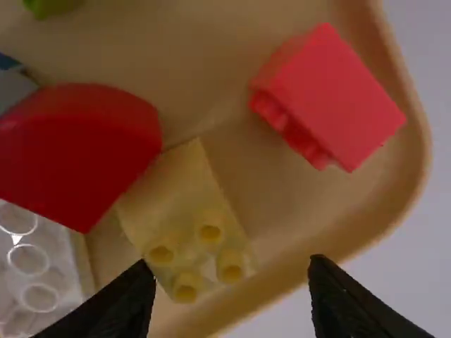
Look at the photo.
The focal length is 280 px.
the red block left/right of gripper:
right
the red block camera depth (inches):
2.5
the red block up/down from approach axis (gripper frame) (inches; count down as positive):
-2.3
